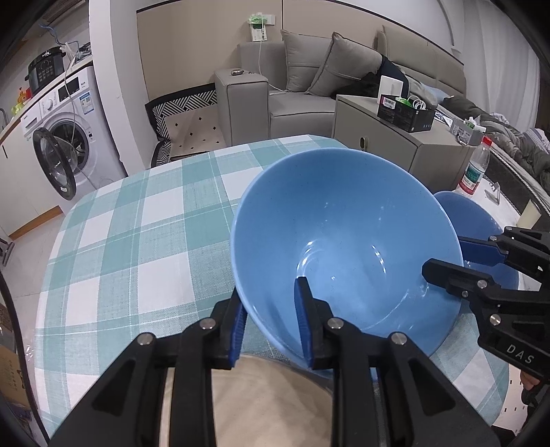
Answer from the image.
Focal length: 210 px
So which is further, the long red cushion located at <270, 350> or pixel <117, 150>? not in frame
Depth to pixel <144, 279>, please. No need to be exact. 23 cm
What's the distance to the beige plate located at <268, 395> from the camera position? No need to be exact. 14 cm
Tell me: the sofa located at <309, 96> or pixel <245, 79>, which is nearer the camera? pixel <245, 79>
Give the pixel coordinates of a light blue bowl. <343, 240>
